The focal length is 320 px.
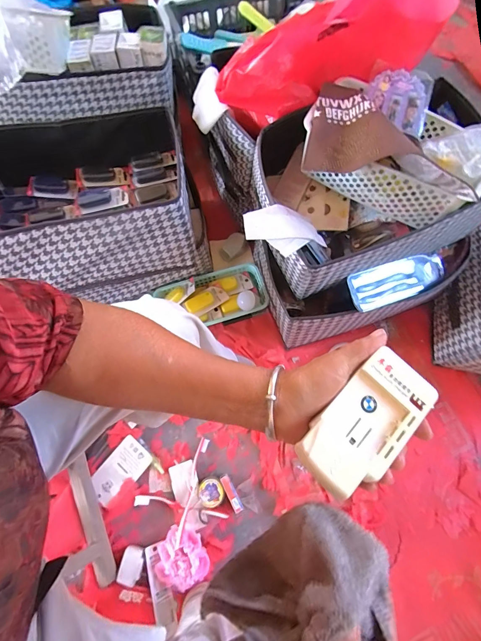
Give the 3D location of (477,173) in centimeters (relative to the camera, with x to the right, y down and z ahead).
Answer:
(37.6, -23.4, 48.1)

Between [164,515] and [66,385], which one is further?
[164,515]

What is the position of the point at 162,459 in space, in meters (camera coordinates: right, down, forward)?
(-0.162, 0.283, 0.708)

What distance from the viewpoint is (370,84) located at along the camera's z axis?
543mm

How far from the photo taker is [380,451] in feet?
0.814

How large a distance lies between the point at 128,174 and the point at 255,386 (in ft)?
2.079

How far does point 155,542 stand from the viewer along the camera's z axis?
667 mm

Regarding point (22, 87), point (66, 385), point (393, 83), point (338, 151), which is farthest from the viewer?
point (22, 87)

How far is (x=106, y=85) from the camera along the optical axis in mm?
664

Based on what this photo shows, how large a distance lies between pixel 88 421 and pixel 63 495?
1.529 ft

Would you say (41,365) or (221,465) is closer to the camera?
(41,365)

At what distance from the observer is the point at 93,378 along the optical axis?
26.7 cm

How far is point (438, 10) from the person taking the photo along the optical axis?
1.316 feet

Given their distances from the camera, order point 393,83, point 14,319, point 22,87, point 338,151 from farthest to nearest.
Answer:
point 22,87, point 393,83, point 338,151, point 14,319

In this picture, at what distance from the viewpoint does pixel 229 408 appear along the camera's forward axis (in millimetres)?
275

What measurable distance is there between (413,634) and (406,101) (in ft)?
3.065

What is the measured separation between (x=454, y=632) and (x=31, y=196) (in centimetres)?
114.6

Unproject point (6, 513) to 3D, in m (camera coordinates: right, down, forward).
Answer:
(-0.150, 0.123, 0.226)

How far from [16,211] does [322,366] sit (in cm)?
73.5

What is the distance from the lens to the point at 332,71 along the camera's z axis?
51.6 cm

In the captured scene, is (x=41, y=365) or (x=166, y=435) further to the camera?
(x=166, y=435)

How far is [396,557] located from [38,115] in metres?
1.167

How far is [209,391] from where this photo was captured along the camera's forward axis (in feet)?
0.895
